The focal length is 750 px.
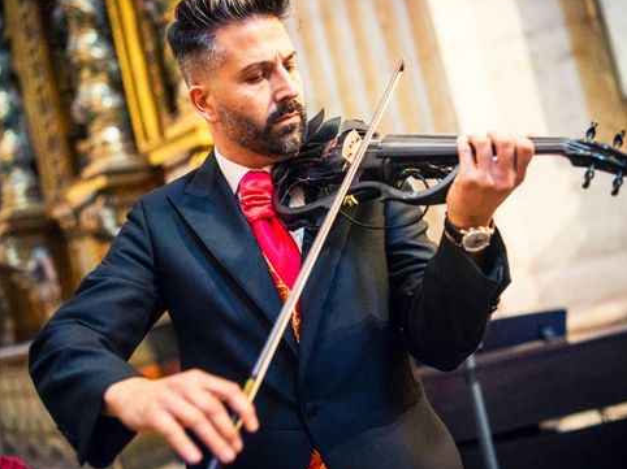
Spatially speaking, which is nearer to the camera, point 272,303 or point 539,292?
point 272,303

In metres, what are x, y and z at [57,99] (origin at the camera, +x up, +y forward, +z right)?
(1.05, 5.80, -1.98)

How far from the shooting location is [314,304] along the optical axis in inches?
54.0

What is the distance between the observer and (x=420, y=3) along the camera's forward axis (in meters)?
3.41

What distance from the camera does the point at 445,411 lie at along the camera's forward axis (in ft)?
8.08

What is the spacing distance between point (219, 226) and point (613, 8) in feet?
8.98

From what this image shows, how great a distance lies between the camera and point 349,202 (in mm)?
1452

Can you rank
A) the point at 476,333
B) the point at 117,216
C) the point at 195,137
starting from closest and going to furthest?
1. the point at 476,333
2. the point at 195,137
3. the point at 117,216

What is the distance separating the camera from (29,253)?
580cm

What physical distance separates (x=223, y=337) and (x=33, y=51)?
520cm

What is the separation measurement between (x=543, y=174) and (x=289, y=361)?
94.5 inches

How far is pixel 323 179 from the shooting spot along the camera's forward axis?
59.7 inches

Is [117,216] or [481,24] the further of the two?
[117,216]

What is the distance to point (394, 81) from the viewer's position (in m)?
1.50

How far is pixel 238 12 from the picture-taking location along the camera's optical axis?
4.82 feet

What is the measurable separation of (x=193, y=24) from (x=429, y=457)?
959 mm

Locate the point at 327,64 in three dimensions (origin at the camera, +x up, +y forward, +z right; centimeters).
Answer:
(81, 351, 6)

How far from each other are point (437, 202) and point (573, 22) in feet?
8.47

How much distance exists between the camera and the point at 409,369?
1.48 m

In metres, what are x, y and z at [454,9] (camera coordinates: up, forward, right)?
(1.05, 3.43, 0.66)

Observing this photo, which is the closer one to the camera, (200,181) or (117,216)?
(200,181)

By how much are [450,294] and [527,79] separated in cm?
251

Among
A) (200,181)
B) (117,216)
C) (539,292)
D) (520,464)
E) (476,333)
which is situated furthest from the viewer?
(117,216)
